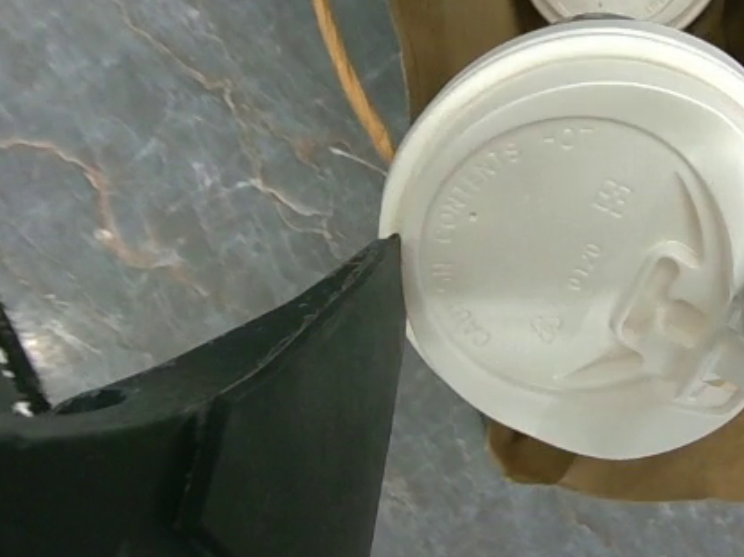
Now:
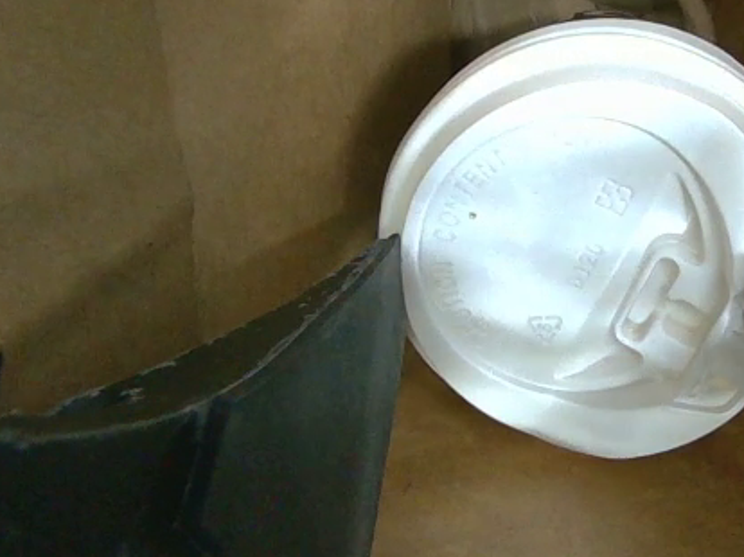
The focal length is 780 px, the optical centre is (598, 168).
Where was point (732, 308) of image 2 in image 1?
moved
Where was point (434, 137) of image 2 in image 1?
moved
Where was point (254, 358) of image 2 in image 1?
on the gripper
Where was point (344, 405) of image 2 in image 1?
on the gripper
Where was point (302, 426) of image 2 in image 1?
on the gripper
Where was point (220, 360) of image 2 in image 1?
on the gripper
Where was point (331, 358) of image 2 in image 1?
on the gripper
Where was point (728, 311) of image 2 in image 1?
moved
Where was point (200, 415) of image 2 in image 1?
on the gripper
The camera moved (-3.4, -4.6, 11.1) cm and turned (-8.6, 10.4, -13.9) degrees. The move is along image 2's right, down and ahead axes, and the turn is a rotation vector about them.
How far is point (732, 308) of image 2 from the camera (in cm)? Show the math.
Same point in image 1: it moved, so can't triangulate
Depth ≈ 14.5 cm
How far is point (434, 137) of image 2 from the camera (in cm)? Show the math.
Same point in image 1: it moved, so can't triangulate
Depth ≈ 14.2 cm
